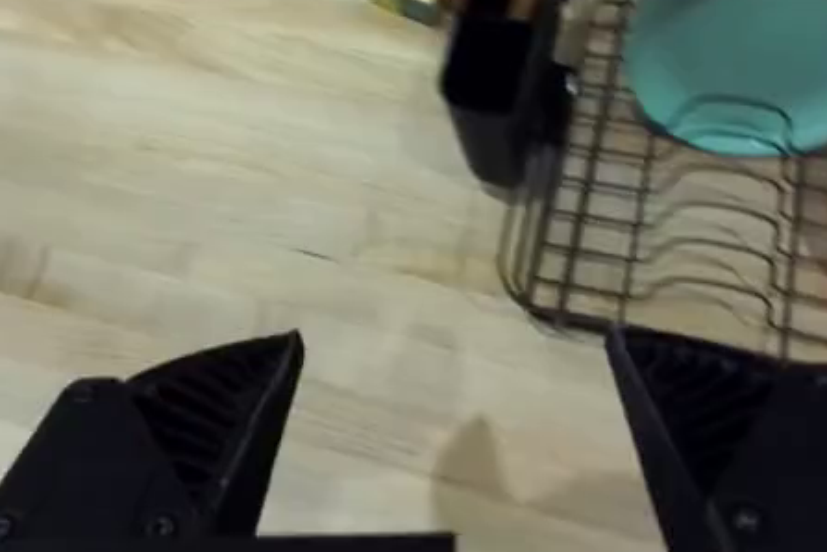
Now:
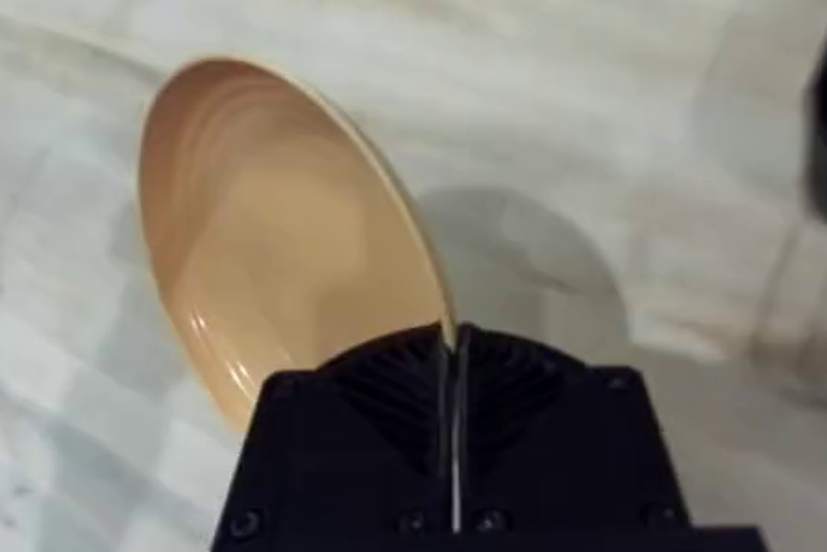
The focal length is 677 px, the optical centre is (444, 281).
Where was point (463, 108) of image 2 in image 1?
[234, 136]
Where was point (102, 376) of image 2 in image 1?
out of view
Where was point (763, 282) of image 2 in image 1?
[458, 236]
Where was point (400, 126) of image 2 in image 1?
[183, 152]
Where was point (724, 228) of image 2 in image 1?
[429, 203]
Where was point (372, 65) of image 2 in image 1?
[157, 108]
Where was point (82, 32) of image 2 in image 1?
out of view
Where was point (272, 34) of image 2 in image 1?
[65, 88]
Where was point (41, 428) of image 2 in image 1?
out of view
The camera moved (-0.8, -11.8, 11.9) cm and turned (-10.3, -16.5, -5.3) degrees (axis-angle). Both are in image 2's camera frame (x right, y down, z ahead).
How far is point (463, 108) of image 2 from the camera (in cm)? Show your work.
Match in image 1: (234, 136)
Lens distortion: small
Without the rotation = (234, 136) rotated by (10.3, 16.5, 5.3) degrees = (450, 1)
Disparity in y = 1 − 108 = -107 px
Pixels from centre = 1 − 281 = -280 px
Depth = (focal length × move down − pixels from centre × move ahead) ÷ disparity = (677 × (-11.8) − (-280) × 11.9) ÷ (-107) = (-7988.6 − (-3332)) ÷ (-107) = -4656.6 ÷ (-107) = 43.5 cm
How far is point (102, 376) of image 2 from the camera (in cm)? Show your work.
Match in image 1: out of view, so can't triangulate
Depth ≈ 50.9 cm
